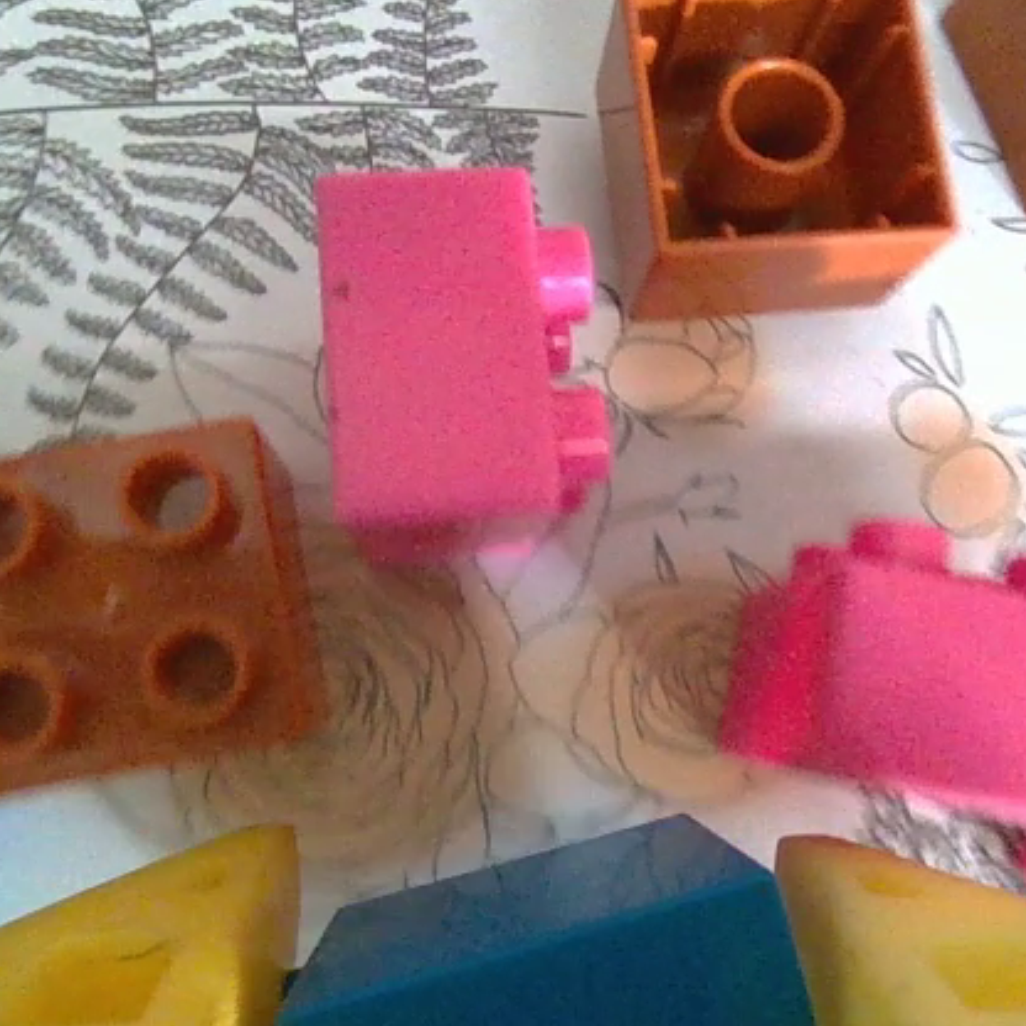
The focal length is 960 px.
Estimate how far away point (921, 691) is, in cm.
8.2
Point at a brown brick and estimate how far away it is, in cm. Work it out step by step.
Pixel: (124, 595)
Opposite edges: (91, 443), (149, 768)
Size in the image = √((149 − 91)² + (768 − 443)²) = 330 px
Physical size ≈ 3.0 cm
Depth = focal length × physical size / size in the image = 960 × 3.0 / 330 = 8.7 cm
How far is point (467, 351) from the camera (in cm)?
8.3
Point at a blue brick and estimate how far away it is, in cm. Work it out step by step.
Pixel: (531, 965)
Opposite edges: (299, 971), (800, 971)
Size in the image = 800 − 299 = 501 px
Physical size ≈ 3.9 cm
Depth = focal length × physical size / size in the image = 960 × 3.9 / 501 = 7.5 cm
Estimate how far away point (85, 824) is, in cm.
10.4
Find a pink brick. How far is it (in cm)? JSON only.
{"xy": [445, 361], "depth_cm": 8.3}
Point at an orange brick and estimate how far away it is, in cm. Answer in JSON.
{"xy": [778, 127], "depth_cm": 10.6}
